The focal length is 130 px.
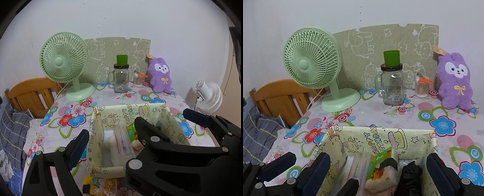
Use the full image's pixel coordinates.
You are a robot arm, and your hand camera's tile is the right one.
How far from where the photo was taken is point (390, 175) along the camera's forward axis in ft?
0.511

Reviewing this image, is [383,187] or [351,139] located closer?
[383,187]

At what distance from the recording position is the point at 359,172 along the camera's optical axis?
19.6cm

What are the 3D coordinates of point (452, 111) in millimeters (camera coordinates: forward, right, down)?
(359, 299, 34)

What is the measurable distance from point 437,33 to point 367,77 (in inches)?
14.24

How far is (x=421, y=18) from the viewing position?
39.0 centimetres

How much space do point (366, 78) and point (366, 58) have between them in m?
0.097

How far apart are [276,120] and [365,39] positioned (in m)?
0.895

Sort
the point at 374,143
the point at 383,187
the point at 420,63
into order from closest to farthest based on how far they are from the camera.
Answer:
the point at 383,187 → the point at 374,143 → the point at 420,63

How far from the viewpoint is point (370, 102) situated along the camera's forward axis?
501 millimetres

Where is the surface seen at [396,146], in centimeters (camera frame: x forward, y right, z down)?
(21.6, 5.8, 8.6)

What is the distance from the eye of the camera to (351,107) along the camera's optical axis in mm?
491

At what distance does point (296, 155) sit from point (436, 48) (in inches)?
24.01

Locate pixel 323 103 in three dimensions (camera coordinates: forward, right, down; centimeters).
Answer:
(53.0, -16.8, 1.8)

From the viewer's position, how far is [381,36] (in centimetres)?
47.9

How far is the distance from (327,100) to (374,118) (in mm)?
234

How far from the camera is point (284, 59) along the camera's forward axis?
0.382 meters

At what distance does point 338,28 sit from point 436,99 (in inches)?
19.79

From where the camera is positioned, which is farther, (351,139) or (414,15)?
(414,15)

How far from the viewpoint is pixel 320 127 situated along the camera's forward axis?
0.419 metres

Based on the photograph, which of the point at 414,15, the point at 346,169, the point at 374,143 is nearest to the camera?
the point at 374,143

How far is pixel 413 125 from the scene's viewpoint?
1.123ft

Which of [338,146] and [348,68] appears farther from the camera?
[348,68]
